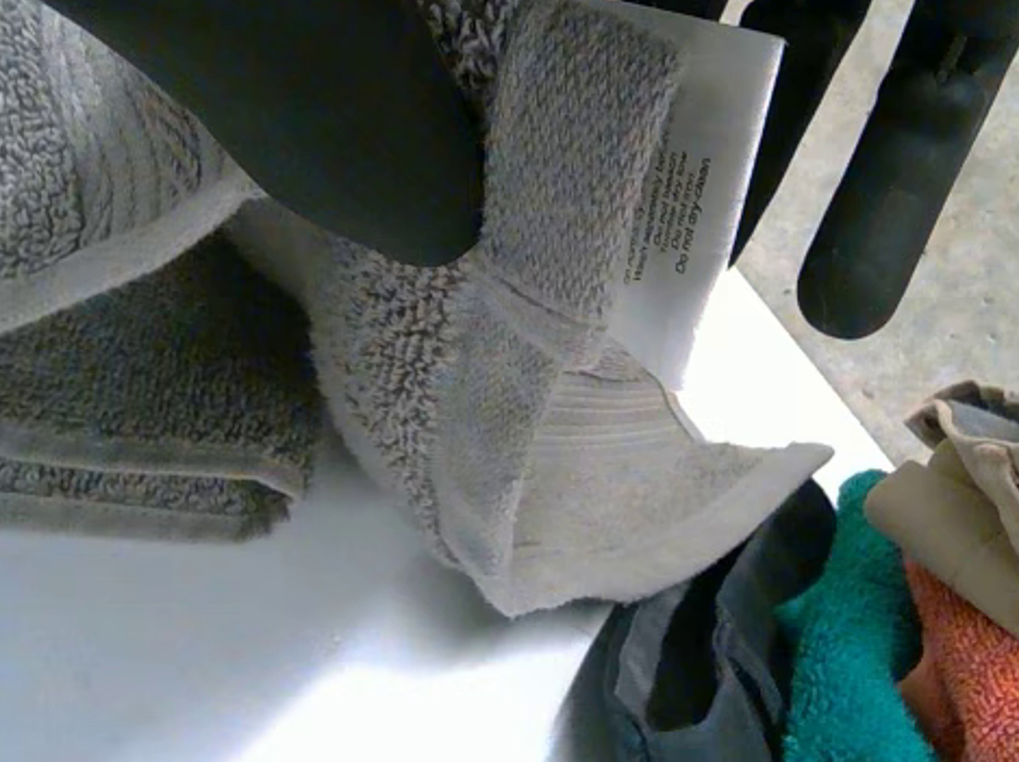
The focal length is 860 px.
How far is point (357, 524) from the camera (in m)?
0.235
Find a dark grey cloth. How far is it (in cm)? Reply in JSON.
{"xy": [687, 728], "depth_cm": 19.6}
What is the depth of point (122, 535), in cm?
18.8
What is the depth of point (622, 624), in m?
0.269
